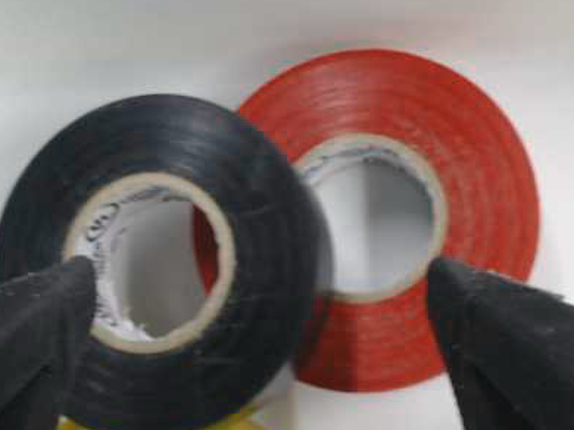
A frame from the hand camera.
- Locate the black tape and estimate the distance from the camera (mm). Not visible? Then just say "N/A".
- <158, 264>, 232 millimeters
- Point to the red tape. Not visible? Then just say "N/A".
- <415, 190>
